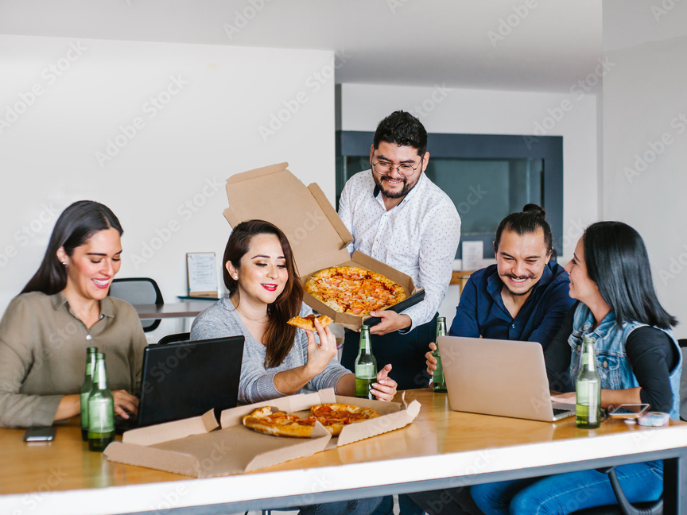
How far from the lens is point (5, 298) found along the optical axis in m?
4.71

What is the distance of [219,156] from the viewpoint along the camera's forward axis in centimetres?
506

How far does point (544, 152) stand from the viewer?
674 cm

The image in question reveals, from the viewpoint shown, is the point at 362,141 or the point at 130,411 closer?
the point at 130,411

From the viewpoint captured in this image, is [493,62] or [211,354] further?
[493,62]

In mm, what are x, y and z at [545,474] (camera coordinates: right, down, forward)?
(433, 464, 1452)

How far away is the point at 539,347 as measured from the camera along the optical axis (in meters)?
1.53

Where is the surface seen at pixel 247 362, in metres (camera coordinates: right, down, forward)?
(-0.28, 0.30, 1.97)

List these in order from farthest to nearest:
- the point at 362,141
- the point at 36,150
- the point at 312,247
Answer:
the point at 362,141 > the point at 36,150 > the point at 312,247

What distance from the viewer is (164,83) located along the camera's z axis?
4958 millimetres

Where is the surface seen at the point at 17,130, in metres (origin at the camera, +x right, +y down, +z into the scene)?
(-2.25, -0.87, 4.70)

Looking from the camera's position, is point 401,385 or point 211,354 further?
point 401,385

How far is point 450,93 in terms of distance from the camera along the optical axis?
6.50 m

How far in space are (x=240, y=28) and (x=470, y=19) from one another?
1.53 metres

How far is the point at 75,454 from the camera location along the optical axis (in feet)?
4.60

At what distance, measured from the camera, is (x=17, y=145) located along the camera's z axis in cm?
470

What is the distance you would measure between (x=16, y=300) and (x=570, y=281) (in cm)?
155

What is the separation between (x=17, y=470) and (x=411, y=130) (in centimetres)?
170

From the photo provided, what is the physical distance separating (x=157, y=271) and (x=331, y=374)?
320 centimetres

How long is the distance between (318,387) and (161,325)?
128 inches

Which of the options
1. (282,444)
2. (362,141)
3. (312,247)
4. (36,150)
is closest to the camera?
(282,444)

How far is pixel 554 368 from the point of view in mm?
2059

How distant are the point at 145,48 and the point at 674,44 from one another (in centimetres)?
352
